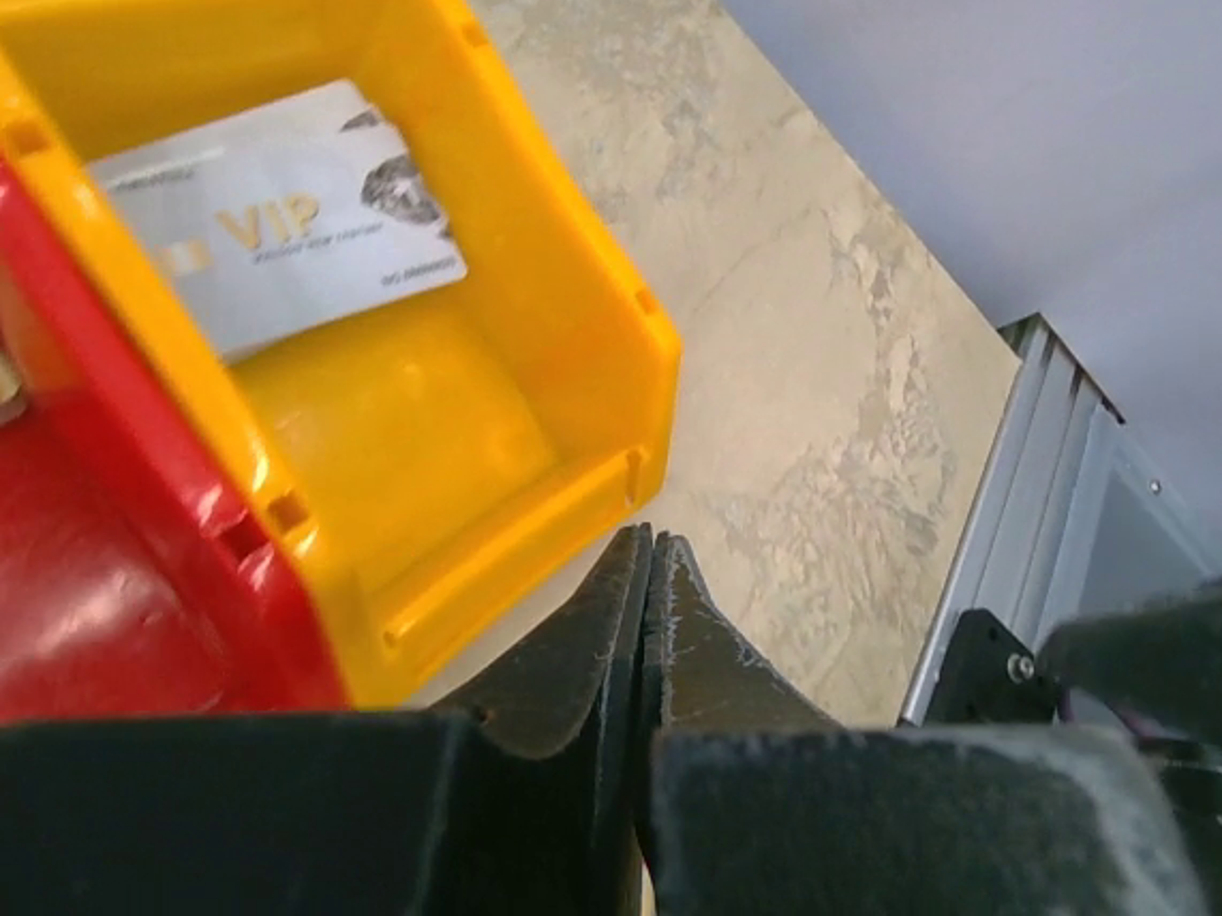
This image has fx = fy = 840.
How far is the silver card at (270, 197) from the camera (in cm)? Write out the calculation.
Actual size ≈ 6.4 cm
Endpoints: (241, 114), (316, 326)
Size in pixels = sqrt((316 - 241)^2 + (326 - 114)^2) = 225 px
Distance = focal length * actual size / size in pixels = 840 * 6.4 / 225 = 23.9 cm
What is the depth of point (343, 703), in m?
0.20
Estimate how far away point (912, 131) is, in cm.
44.6
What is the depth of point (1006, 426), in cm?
46.6
